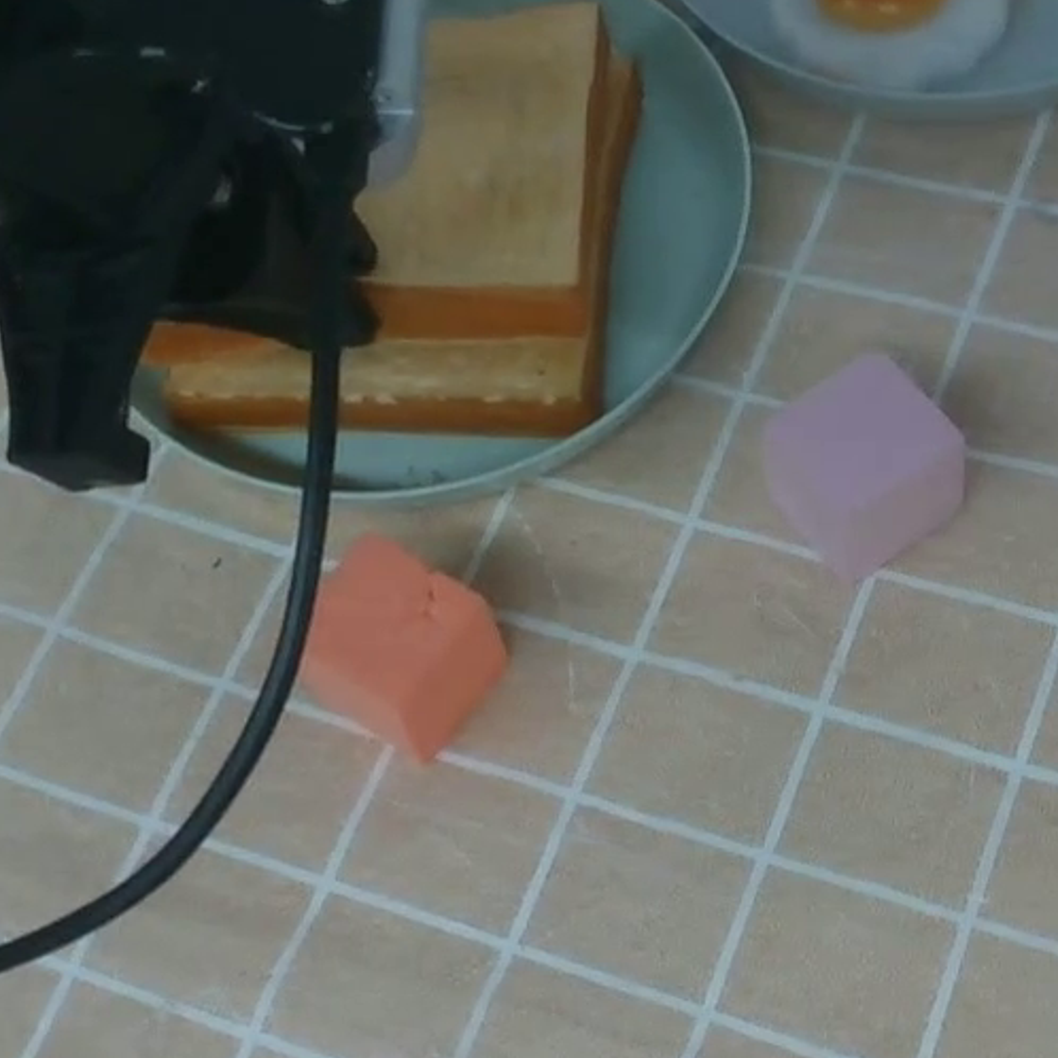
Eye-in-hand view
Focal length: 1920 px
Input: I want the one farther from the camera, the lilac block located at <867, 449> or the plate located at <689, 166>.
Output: The plate is farther.
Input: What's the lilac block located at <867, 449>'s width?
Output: About 4.4 centimetres across.
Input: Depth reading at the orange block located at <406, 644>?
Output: The camera is 44.6 centimetres from the orange block located at <406, 644>.
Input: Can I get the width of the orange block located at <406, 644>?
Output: About 4.5 centimetres.
